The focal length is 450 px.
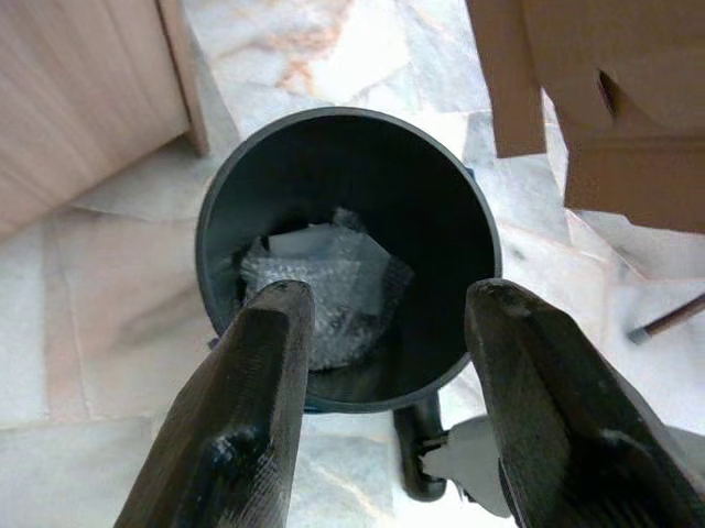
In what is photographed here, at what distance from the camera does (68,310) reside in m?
0.593

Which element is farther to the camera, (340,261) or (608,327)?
(608,327)

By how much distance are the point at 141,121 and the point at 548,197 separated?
643 mm

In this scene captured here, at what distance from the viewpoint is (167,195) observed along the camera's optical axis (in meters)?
0.649

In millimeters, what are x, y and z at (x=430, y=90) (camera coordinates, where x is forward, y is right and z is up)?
(786, 129, 309)

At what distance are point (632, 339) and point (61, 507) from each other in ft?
2.846

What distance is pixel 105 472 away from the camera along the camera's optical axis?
1.835 feet

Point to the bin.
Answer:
(441, 231)

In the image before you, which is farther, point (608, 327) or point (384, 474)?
point (608, 327)

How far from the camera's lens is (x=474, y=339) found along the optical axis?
9.8cm

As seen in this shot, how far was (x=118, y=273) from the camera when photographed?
0.617m

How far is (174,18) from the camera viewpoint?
40.5 cm

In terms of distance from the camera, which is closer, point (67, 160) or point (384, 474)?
point (67, 160)

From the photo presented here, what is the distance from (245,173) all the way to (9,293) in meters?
0.412

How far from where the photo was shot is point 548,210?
77.2 centimetres

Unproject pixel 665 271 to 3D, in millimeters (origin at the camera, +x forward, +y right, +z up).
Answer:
(795, 555, -11)

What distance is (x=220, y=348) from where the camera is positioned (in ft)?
0.222

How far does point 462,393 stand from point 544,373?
63.5 cm
